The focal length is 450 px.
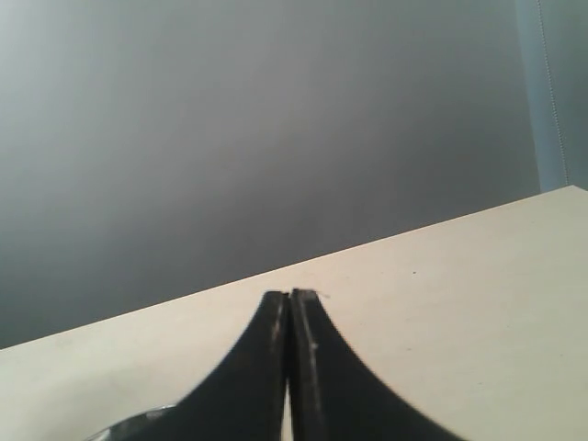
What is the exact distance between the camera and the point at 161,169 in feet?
2.95

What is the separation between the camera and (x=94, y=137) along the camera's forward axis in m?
0.88

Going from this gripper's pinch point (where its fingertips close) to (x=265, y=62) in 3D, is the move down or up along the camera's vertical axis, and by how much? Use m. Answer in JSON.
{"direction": "up", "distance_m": 0.290}

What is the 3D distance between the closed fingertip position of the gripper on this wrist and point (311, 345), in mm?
34

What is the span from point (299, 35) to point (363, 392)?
0.83 meters

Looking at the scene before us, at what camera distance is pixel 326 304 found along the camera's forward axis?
56.0 centimetres

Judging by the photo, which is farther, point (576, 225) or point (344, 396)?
point (576, 225)

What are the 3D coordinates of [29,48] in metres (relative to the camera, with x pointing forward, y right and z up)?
(0.821, -0.472, 0.276)

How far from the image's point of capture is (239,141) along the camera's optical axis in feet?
2.91

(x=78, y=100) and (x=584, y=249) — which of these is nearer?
(x=584, y=249)

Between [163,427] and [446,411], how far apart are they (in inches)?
14.14

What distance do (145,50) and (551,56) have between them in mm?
723

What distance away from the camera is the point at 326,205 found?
0.94 metres

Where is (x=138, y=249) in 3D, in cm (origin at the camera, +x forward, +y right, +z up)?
(95.2, -32.3, -9.9)

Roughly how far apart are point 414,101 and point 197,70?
416 mm

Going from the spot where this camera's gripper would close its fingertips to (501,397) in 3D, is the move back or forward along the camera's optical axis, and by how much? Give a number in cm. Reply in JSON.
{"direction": "forward", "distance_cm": 24.3}

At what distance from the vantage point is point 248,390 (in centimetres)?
7.2

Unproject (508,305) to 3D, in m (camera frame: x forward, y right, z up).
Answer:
(0.461, 0.218, -0.104)

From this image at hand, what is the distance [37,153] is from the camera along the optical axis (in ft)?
2.89

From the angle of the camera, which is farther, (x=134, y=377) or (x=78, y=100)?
(x=78, y=100)

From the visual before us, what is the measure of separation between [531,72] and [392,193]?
13.18 inches

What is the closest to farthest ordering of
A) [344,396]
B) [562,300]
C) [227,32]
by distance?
[344,396] → [562,300] → [227,32]

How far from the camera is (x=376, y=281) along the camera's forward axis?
0.57 m

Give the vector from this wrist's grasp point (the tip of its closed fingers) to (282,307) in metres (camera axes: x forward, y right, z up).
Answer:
(-0.016, -0.002, 0.008)

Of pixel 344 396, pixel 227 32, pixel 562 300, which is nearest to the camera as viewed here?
pixel 344 396

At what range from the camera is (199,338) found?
566 millimetres

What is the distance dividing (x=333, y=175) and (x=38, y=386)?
59.9 centimetres
